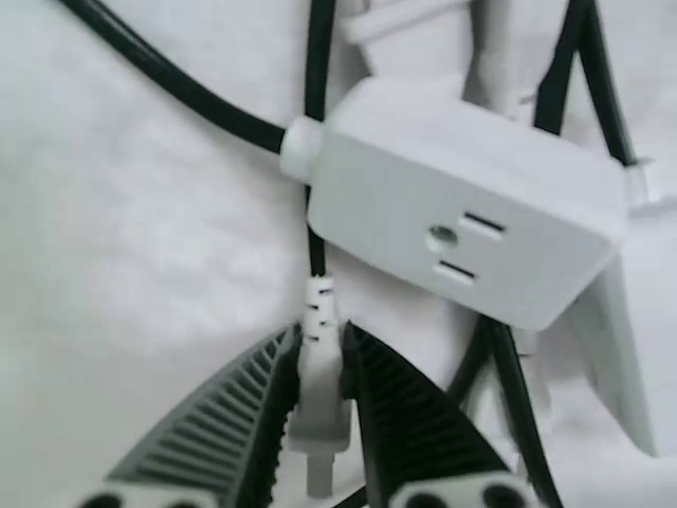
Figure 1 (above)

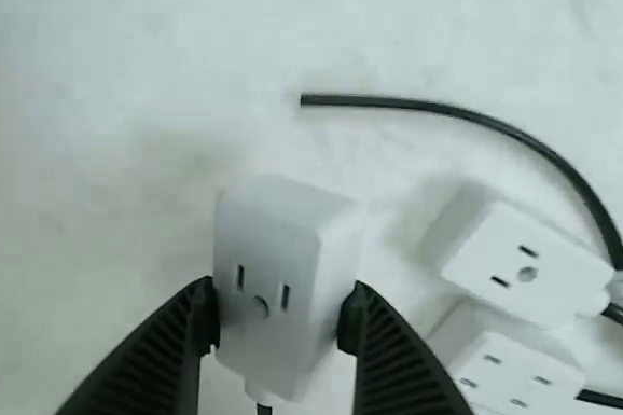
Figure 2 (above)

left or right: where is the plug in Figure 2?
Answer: Right
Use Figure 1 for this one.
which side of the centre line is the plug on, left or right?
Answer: Right
